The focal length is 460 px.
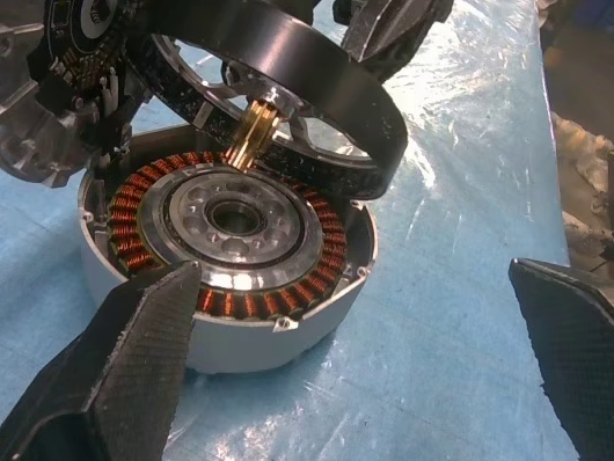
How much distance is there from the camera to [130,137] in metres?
0.144

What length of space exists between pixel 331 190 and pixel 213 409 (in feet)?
0.249

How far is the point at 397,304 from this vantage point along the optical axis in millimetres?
167

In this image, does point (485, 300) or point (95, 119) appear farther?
point (485, 300)

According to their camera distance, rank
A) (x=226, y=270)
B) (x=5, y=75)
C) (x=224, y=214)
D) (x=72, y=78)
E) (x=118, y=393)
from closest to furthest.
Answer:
(x=118, y=393) → (x=5, y=75) → (x=72, y=78) → (x=226, y=270) → (x=224, y=214)

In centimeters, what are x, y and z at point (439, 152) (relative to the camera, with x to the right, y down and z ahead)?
(7.7, -4.6, 26.8)

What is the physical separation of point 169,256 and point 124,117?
47 millimetres

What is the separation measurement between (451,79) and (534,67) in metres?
0.154

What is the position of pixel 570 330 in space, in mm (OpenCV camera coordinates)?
(46, 18, 80)

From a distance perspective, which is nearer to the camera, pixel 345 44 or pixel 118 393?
pixel 118 393

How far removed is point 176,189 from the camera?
0.142 metres

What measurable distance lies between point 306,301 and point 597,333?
0.229 feet

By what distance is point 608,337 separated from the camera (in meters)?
0.070

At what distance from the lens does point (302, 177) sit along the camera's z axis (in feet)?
0.505

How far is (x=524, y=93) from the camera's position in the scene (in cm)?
38.8

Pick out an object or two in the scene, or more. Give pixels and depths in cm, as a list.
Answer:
- round silver motor housing (236, 255): 12.9 cm

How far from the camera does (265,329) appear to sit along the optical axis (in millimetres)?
112

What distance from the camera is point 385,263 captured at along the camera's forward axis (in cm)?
18.1
